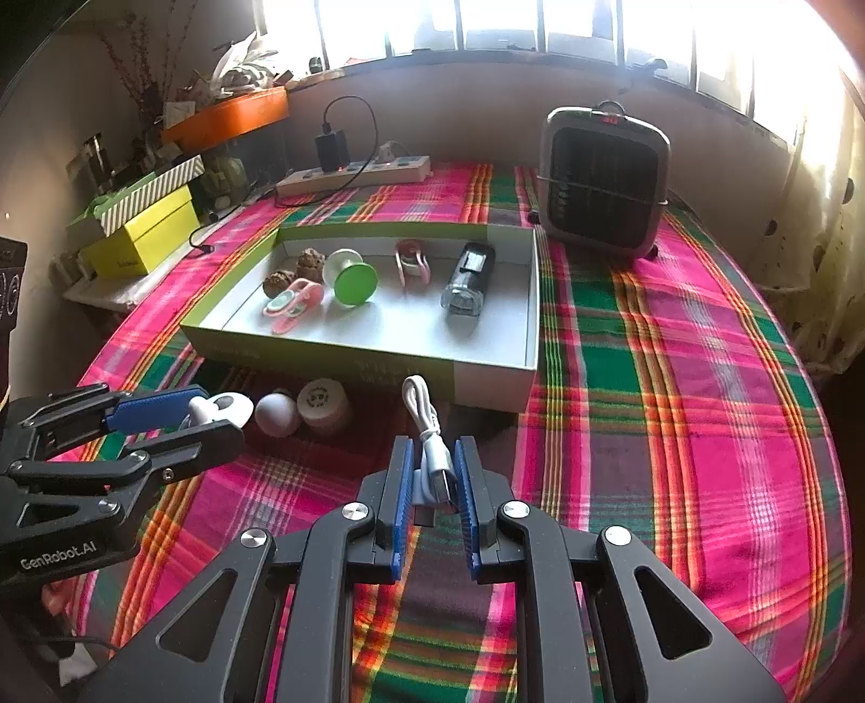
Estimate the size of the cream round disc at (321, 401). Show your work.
True size ≈ 3.0 cm
Edges: (314, 380), (333, 434)
Apparent size = sqrt((333 - 314)^2 + (434 - 380)^2) = 57 px
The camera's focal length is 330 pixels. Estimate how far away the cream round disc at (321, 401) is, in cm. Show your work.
Distance = focal length * true size / apparent size = 330 * 3.0 / 57 = 17.4 cm
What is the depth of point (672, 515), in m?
0.12
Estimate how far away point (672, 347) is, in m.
0.19
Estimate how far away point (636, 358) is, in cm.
18.6
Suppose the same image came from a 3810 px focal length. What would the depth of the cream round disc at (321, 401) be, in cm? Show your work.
Distance = focal length * true size / apparent size = 3810 * 3.0 / 57 = 200.5 cm
